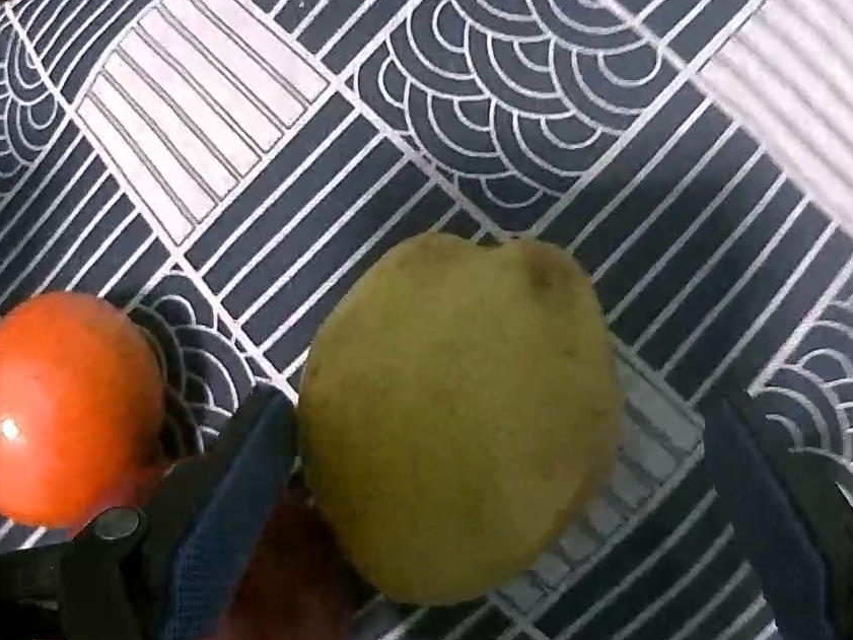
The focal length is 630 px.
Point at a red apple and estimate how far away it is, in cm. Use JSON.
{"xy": [264, 636], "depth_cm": 10.0}
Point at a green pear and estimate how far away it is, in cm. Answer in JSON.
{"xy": [461, 413], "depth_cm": 10.4}
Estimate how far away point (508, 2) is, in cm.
17.9
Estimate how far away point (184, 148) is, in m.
0.184
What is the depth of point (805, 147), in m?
0.171
